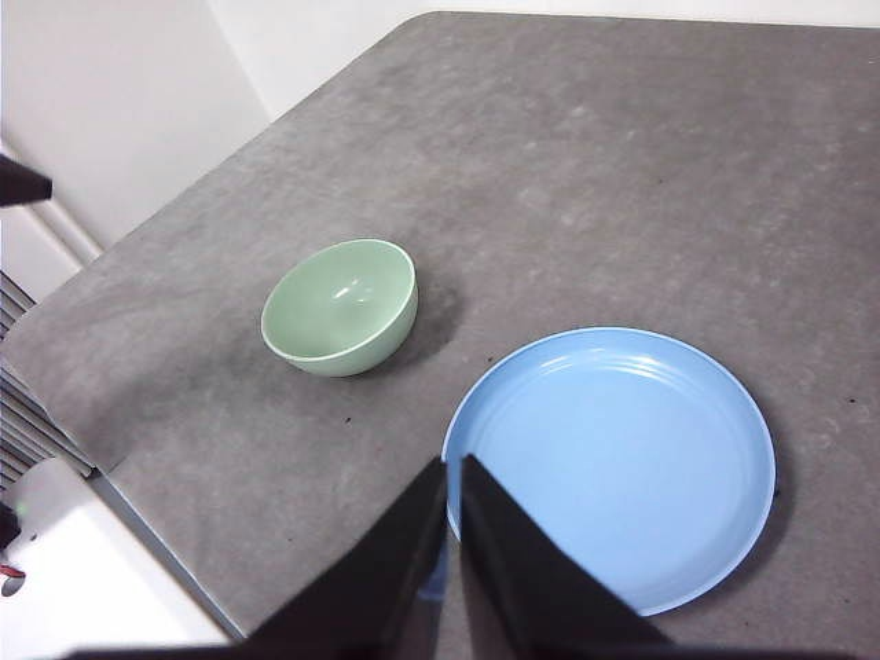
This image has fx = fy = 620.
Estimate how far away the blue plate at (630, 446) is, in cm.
37.8
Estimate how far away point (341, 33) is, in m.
1.116
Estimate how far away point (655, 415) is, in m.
0.415
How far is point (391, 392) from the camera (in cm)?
49.5
